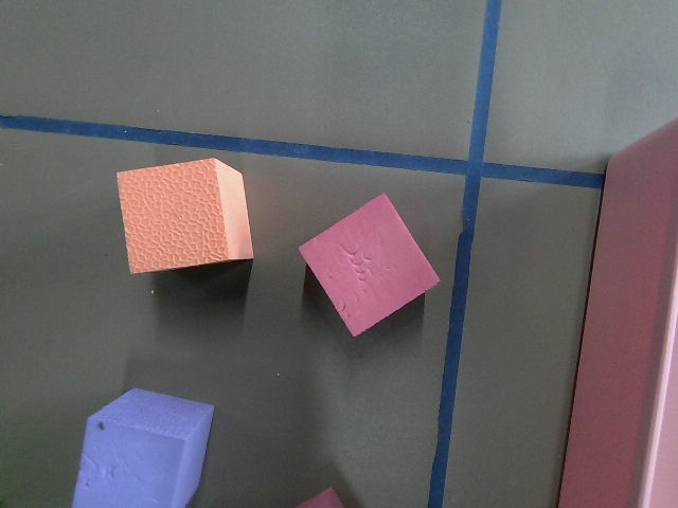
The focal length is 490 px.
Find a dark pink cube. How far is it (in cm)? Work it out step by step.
Pixel: (369, 262)
Edges: (340, 220), (397, 310)
Span in pixels = √((397 - 340)² + (310 - 220)²) = 107 px
Physical span ≈ 6.1 cm
Depth = focal length × physical span / span in pixels = 490 × 6.1 / 107 = 27.9 cm
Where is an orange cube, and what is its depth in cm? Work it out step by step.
Pixel: (183, 214)
Edges: (123, 223), (246, 206)
Span in pixels = √((246 - 123)² + (223 - 206)²) = 124 px
Physical span ≈ 7.9 cm
Depth = focal length × physical span / span in pixels = 490 × 7.9 / 124 = 31.2 cm
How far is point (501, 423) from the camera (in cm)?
33.9
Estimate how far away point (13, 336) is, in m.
0.352
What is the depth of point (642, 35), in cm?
33.0
